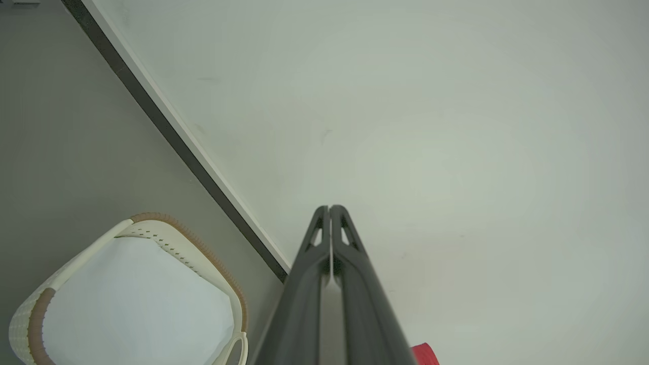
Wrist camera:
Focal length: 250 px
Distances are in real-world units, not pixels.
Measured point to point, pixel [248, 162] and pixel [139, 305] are 368 mm apart.
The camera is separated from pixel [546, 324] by 839 mm.
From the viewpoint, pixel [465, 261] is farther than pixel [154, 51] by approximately 227 mm.
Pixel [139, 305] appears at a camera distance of 381 mm.
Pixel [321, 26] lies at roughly 444 mm from the camera.
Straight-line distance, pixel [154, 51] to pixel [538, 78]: 764 mm.
